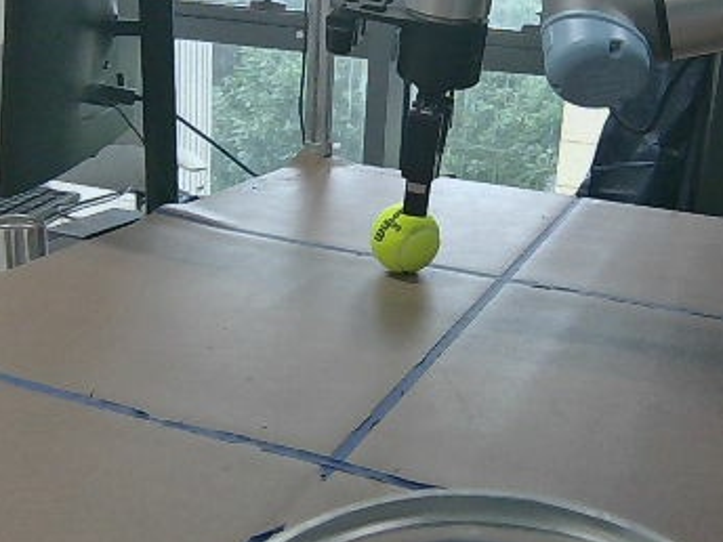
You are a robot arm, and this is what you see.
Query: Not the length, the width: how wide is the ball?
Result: 0.064 m.
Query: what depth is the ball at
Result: 0.916 m.
